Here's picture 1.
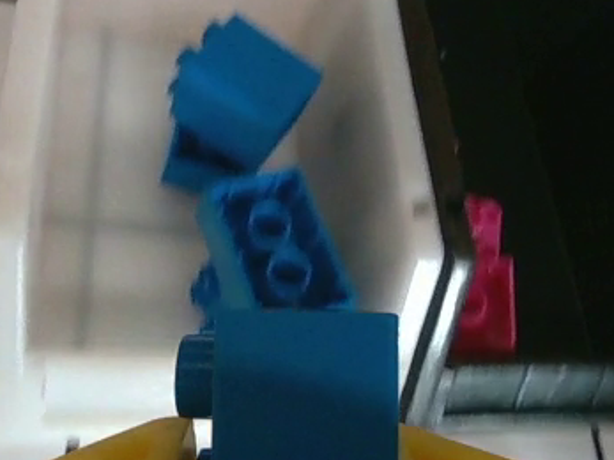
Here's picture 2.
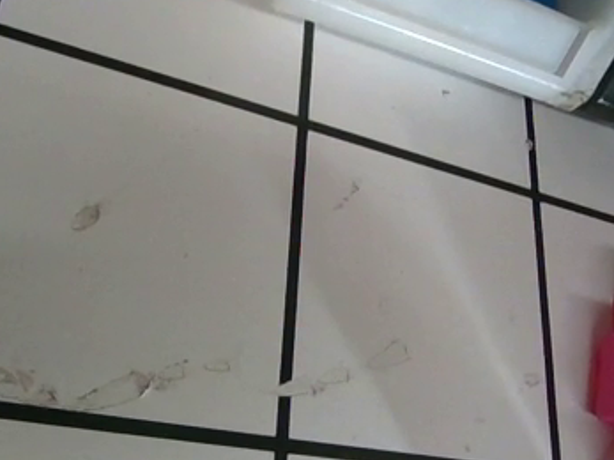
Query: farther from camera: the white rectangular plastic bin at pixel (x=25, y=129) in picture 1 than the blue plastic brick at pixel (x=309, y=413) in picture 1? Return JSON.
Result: {"result": true}
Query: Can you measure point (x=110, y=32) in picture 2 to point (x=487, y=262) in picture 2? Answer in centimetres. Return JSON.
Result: {"result_cm": 14.7}
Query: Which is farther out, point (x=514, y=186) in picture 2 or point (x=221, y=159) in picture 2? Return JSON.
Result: {"result": "point (x=514, y=186) in picture 2"}
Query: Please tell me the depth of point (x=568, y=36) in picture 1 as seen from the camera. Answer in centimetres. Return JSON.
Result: {"result_cm": 31.4}
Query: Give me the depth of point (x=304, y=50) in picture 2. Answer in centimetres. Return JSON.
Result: {"result_cm": 23.8}
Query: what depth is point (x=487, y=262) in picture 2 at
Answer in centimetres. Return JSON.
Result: {"result_cm": 24.8}
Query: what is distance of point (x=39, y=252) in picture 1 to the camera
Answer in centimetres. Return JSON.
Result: {"result_cm": 23.5}
